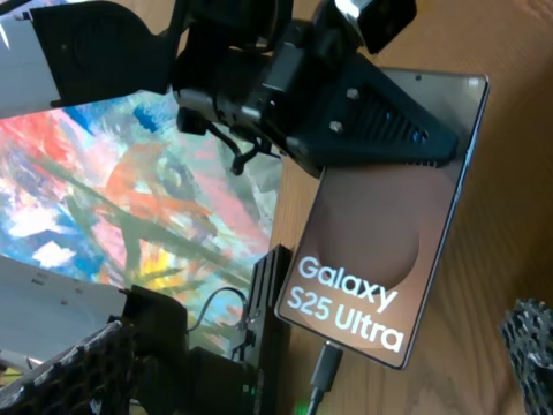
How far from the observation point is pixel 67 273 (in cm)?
126.0

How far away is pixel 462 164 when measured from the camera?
18.3 centimetres

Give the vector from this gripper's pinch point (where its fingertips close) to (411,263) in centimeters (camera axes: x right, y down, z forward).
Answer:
(6.1, -0.6, 9.0)

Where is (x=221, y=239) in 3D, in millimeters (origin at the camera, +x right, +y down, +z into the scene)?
(-151, 89, 1070)

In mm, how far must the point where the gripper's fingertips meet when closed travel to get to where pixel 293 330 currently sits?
333

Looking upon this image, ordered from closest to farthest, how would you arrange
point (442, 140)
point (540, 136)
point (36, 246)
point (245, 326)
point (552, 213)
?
point (442, 140), point (552, 213), point (540, 136), point (245, 326), point (36, 246)

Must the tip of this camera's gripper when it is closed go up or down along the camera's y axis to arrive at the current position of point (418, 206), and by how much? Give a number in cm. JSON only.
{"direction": "up", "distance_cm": 3.5}

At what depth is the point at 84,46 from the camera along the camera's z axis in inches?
9.31

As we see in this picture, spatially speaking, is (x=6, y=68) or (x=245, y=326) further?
(x=245, y=326)

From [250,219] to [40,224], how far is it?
617 mm

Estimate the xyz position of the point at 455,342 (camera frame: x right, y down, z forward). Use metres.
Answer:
(0.120, 0.091, 0.241)

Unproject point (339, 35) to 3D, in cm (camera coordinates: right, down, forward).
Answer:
(3.5, -9.7, 20.7)

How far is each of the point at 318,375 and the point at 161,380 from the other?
0.555 feet

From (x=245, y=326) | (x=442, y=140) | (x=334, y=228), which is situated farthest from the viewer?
(x=245, y=326)

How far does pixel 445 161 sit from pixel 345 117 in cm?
5.9

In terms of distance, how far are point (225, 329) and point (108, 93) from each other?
45.75 inches

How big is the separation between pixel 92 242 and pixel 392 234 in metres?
1.128

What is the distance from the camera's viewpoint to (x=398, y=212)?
7.63 inches

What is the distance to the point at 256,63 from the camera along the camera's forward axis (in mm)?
247

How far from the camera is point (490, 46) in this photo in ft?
1.292

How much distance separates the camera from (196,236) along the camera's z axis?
1076 millimetres

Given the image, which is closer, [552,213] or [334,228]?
[334,228]

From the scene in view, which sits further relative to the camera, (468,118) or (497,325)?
(497,325)

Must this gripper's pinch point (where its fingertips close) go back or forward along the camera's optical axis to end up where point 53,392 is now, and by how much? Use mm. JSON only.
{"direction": "back", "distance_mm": 21}

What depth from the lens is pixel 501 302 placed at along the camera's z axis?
229mm

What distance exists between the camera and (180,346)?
1.094ft

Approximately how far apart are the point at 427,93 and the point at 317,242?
0.103 meters
